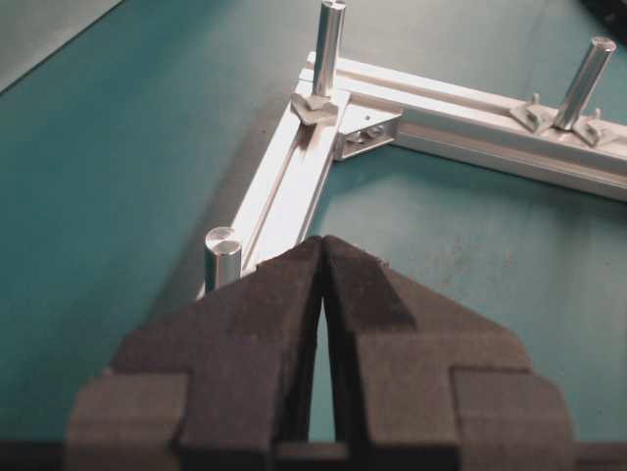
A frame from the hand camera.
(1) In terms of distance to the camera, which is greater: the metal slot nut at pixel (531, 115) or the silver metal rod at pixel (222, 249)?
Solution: The metal slot nut.
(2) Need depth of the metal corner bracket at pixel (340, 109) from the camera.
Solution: 34.5 cm.
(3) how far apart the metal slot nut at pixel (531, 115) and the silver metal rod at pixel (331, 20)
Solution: 12.5 cm.
